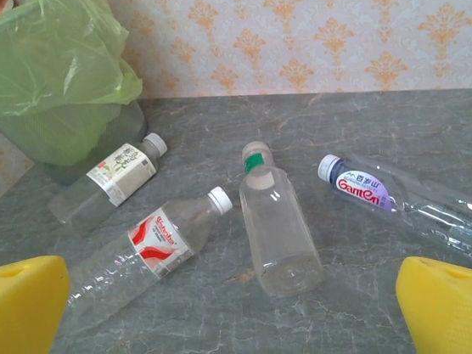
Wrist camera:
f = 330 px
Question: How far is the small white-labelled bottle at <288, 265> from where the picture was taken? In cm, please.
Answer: 29.4 cm

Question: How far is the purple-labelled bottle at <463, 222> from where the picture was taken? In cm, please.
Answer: 28.8 cm

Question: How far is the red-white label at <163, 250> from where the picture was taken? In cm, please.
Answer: 36.0 cm

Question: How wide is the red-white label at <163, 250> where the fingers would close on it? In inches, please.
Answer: 1.8 in

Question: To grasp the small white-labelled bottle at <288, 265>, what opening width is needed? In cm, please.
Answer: 5.8 cm

